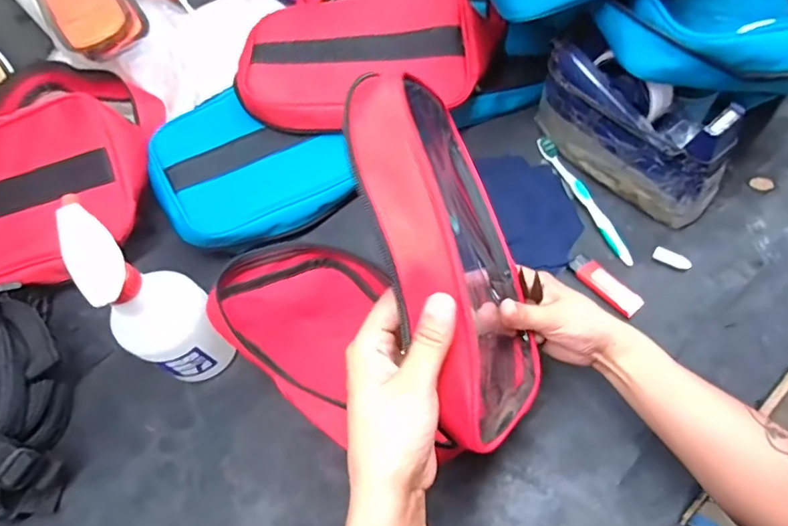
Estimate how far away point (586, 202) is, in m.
0.55
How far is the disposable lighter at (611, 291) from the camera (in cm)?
51.9
